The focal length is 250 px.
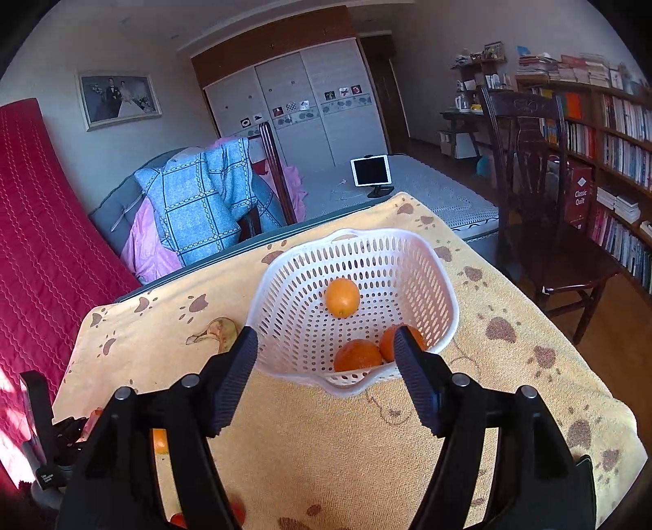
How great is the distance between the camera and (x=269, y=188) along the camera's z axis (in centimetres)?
88.2

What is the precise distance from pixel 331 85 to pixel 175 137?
2213mm

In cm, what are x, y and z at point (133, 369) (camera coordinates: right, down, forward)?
(-29.5, 15.7, 28.4)

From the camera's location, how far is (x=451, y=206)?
1.098 m

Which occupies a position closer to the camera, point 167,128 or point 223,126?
point 167,128

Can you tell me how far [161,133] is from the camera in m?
1.897

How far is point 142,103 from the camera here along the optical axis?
1.565m

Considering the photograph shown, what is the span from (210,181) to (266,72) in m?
3.344

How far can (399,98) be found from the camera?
397.0 cm

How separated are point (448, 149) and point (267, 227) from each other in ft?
9.965

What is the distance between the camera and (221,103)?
2.933 meters

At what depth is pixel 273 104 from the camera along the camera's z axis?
3.022 metres

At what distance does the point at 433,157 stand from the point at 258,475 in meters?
3.900

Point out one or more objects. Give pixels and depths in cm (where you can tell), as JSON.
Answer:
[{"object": "white basket", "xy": [285, 285], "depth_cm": 27.2}, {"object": "dark wooden chair", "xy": [542, 195]}]

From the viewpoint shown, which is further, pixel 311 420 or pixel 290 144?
pixel 290 144

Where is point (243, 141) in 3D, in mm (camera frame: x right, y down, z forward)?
(-248, -395, 690)

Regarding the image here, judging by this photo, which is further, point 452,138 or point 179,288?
point 452,138

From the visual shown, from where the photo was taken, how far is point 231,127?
315.5cm
